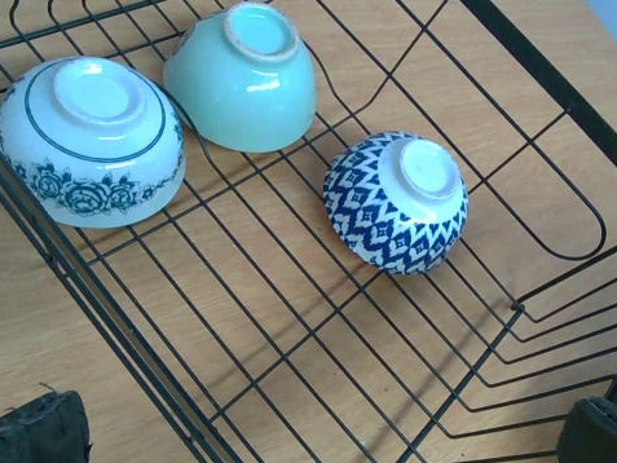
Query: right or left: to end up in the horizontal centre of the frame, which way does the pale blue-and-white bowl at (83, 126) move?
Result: right
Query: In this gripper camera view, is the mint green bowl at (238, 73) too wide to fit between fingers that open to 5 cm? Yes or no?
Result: Yes.
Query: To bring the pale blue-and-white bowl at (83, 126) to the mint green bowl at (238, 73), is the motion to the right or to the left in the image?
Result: right
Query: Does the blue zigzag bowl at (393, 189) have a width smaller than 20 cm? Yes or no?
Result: Yes.
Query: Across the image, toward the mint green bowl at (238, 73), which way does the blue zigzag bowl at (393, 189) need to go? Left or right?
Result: left
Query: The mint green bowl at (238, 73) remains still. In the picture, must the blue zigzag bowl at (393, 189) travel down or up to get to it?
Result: up
